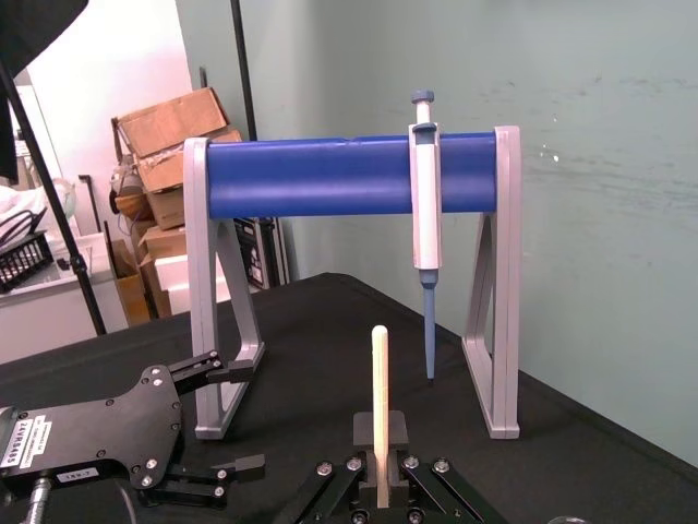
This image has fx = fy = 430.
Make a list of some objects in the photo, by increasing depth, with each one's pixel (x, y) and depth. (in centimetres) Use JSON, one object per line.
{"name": "blue and gray rack", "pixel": [425, 174], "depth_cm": 34.5}
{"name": "white and blue pipette", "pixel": [423, 135], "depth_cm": 34.5}
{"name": "black metal stand", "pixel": [240, 39], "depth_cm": 92.0}
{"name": "black plastic basket", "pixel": [20, 260], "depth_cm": 102.2}
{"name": "cardboard box", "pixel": [147, 131], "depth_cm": 152.4}
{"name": "cardboard box", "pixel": [161, 170], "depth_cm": 152.5}
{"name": "cardboard box", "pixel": [159, 243], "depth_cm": 157.2}
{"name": "cardboard box", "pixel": [167, 206], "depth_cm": 159.3}
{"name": "cardboard box", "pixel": [160, 298], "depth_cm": 168.7}
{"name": "cardboard box", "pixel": [130, 287], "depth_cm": 192.2}

